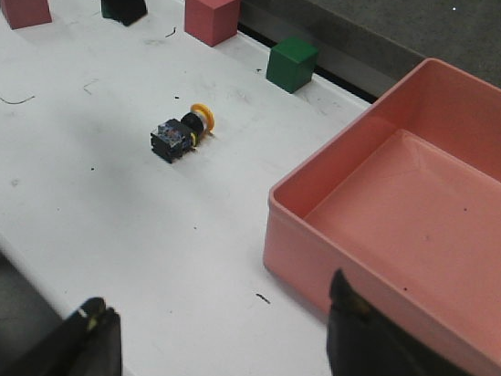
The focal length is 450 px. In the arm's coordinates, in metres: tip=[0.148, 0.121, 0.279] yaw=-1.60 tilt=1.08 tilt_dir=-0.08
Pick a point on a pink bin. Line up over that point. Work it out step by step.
Pink bin: pixel (399, 204)
Where the gripper would land: below the image
Error right in the image ≈ 0.228 m
Error up in the image ≈ 0.279 m
Image right, in the arm's axes = (cos(yaw), sin(yaw)) = (cos(-1.60), sin(-1.60)) = (-0.029, -1.000)
Image up, in the arm's axes = (-sin(yaw), cos(yaw)) = (1.000, -0.029)
Move = error right × image right + error up × image up = 0.228 × (-0.029, -1.000) + 0.279 × (1.000, -0.029) = (0.272, -0.236) m
Goal = tip + move = (0.148, 0.121) + (0.272, -0.236) = (0.420, -0.115) m
Length of the move = √(0.272² + (-0.236)²) = 0.360 m
Lined up to begin with (within 0.02 m)? 0.360 ≥ 0.02, so no
